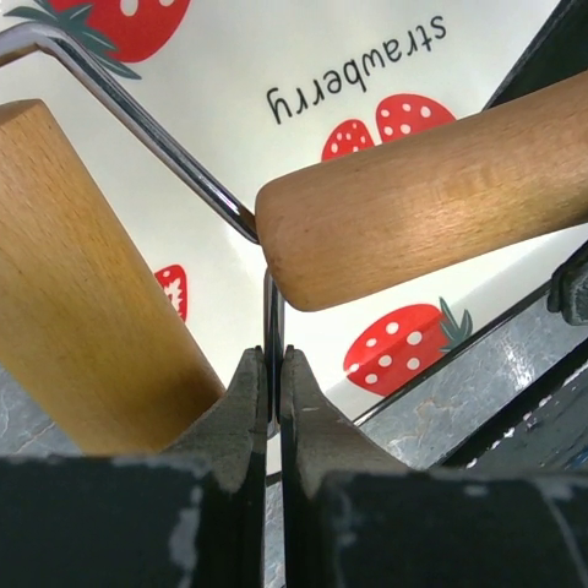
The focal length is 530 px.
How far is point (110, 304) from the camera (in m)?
0.113
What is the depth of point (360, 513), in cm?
3.2
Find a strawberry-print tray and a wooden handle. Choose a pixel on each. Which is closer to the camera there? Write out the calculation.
Strawberry-print tray: at (288, 82), depth ~ 25.4 cm
Wooden handle: at (407, 207), depth ~ 9.6 cm
Comparison: 9.6 < 25.4
Closer to the camera: wooden handle
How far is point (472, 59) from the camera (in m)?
0.286
